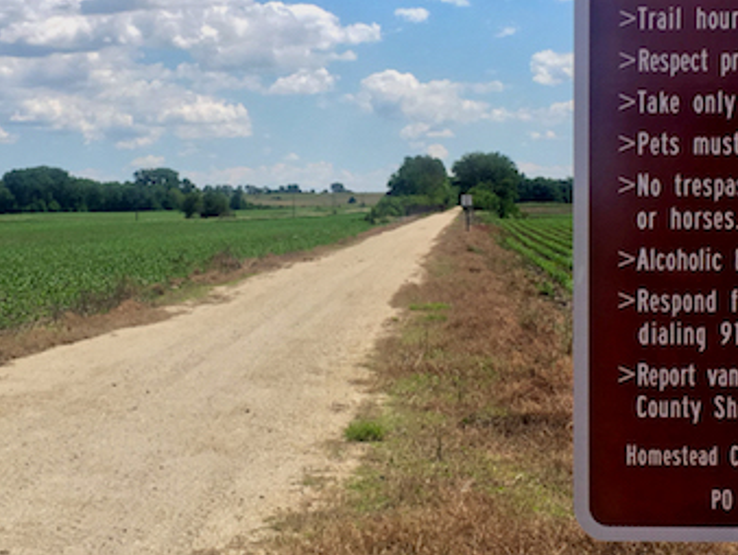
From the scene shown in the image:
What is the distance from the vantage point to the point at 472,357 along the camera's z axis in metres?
16.0

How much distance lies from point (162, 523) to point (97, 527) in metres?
0.53

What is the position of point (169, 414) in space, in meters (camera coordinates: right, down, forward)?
(-2.48, 1.68, 12.89)

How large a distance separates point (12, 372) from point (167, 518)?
8459 mm

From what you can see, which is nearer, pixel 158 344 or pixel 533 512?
pixel 533 512

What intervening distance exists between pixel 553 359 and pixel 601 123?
1212cm

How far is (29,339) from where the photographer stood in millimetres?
19298

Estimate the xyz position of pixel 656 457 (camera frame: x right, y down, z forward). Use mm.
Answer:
(743, 463, 2723)

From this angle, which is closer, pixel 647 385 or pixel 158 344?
pixel 647 385

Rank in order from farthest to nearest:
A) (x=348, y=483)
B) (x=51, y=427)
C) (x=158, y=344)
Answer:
1. (x=158, y=344)
2. (x=51, y=427)
3. (x=348, y=483)

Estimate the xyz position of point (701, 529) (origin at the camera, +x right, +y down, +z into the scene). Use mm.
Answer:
(847, 638, 2692)

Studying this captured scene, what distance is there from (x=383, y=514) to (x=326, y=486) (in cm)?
134

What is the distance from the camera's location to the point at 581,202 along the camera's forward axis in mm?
2656

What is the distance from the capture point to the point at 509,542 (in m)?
7.10

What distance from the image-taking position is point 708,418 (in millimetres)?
2710

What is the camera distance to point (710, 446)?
2.71 metres

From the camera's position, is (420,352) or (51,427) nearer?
(51,427)

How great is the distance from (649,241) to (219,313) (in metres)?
21.8

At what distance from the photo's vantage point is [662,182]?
267 cm

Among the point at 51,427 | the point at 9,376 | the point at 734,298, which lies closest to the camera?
the point at 734,298

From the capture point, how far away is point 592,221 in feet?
8.82

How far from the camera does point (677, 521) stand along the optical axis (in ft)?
8.88

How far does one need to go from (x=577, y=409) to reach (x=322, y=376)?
12792 millimetres
